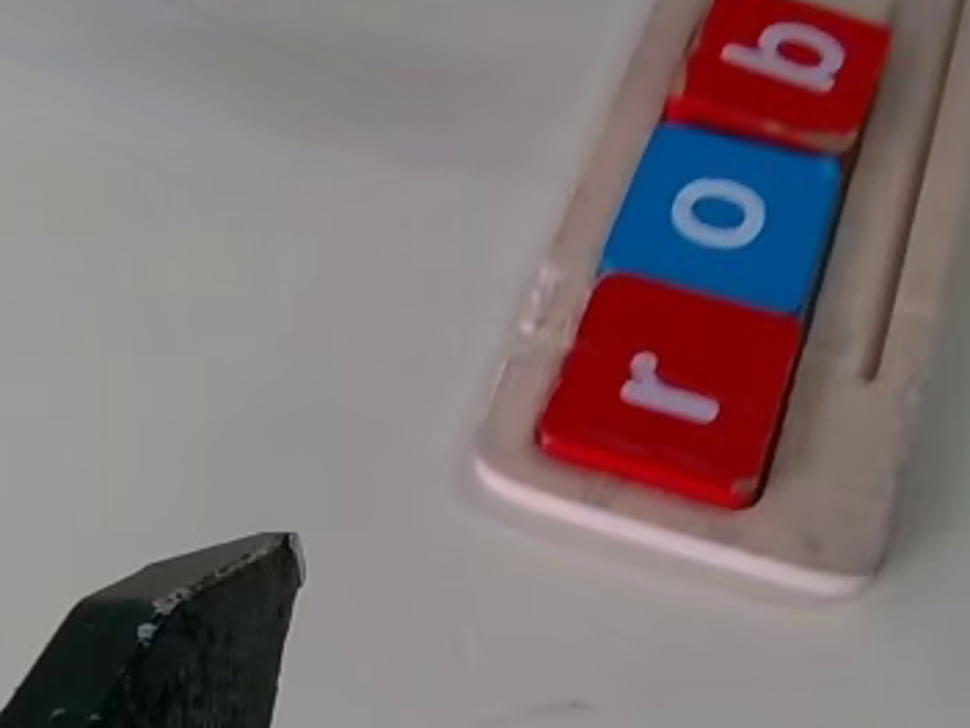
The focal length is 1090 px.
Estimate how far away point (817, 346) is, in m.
0.16
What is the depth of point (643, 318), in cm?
15.7
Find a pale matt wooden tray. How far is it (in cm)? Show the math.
Location: (910, 271)
Edges: (591, 145), (957, 226)
Size in the image = sqrt((957 - 591)**2 + (226 - 145)**2) = 375 px
True size ~ 6.0 cm
Depth = focal length * true size / size in the image = 1090 * 6.0 / 375 = 17.4 cm
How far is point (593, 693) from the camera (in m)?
0.14
